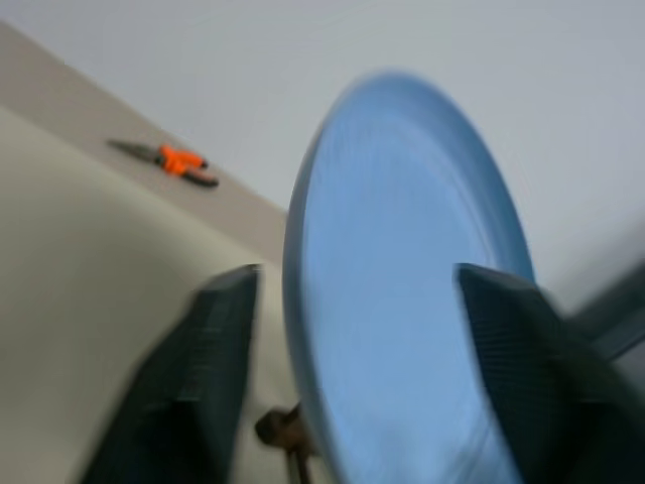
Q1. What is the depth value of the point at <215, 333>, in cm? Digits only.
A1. 7.1

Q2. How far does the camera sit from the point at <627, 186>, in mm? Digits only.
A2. 814

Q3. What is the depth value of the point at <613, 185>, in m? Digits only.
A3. 0.805

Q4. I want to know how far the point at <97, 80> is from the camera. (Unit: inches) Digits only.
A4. 19.7

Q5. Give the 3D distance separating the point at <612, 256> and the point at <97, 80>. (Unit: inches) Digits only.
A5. 42.2

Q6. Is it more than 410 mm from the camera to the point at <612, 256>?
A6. yes

